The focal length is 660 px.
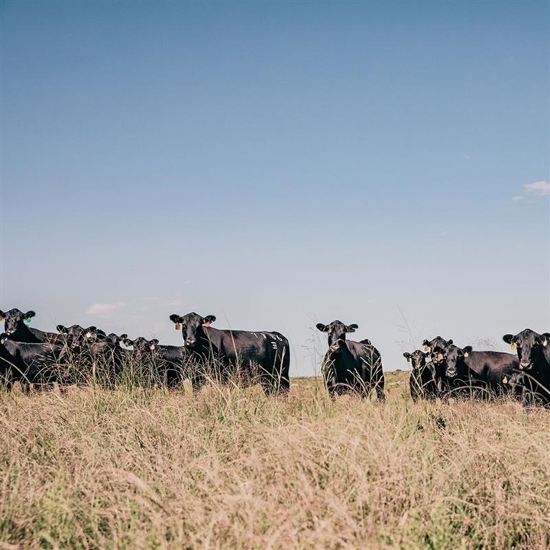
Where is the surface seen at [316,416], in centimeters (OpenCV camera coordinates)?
(43, 147, 682)

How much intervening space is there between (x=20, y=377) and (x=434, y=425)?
1243 cm

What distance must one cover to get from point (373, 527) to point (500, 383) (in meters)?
14.1

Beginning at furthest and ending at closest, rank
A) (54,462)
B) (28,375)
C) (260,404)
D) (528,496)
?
(28,375) > (260,404) > (54,462) > (528,496)

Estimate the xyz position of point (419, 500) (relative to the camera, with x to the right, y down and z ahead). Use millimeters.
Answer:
(940, 1466, 4262)

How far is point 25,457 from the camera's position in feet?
18.5

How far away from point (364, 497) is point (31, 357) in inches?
539

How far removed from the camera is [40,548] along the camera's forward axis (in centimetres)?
395

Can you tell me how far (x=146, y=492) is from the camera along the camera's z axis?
4.35 metres

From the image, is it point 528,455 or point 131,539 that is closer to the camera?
point 131,539

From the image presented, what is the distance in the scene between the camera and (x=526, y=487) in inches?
197

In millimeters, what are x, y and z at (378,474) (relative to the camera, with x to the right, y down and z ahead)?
(689, 1329, 4367)

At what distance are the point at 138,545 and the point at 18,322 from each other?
14749 millimetres

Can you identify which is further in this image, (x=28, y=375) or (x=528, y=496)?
(x=28, y=375)

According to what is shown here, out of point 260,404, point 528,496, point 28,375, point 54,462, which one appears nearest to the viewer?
point 528,496

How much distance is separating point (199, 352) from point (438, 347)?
5953mm

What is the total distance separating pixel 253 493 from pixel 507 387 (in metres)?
13.3

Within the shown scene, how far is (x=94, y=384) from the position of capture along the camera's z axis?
9.31m

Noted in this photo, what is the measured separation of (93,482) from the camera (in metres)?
4.83

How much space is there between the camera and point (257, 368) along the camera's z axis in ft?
49.5

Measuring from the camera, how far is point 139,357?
12.5 meters

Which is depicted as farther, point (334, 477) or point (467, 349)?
point (467, 349)

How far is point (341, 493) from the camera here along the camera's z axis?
4.13m
